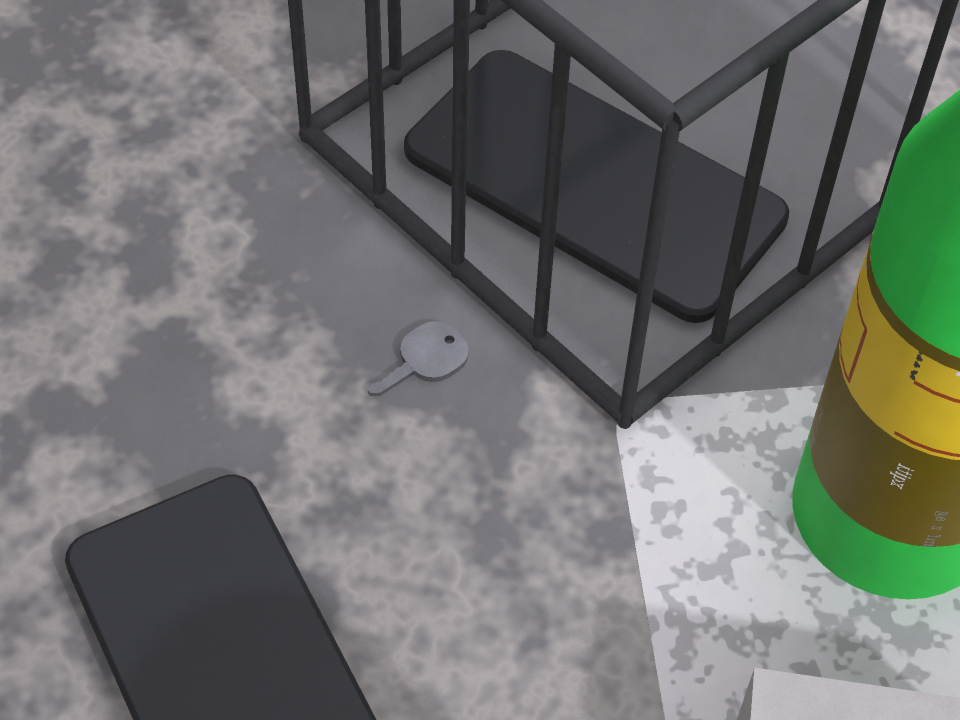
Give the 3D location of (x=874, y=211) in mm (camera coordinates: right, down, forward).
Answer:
(162, -61, 756)

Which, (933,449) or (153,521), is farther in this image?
(153,521)

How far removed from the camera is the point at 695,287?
734 millimetres

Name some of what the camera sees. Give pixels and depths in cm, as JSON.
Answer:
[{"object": "phone", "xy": [596, 183], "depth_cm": 76.3}]

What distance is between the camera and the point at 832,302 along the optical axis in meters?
0.742

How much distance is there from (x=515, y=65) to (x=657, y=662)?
28.1 cm

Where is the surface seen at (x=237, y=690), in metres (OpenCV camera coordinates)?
(-0.083, 0.114, 0.634)

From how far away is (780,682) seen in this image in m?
0.595

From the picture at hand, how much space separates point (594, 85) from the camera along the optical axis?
0.805m

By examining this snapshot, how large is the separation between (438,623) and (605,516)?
0.248 ft

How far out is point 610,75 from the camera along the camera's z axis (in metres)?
0.570

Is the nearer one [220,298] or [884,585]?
[884,585]

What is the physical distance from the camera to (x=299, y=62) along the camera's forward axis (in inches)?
29.21

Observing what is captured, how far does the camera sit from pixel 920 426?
1.898ft

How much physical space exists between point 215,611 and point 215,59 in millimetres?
273

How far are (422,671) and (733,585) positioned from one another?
117mm

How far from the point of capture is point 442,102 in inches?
30.95

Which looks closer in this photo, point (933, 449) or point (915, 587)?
point (933, 449)
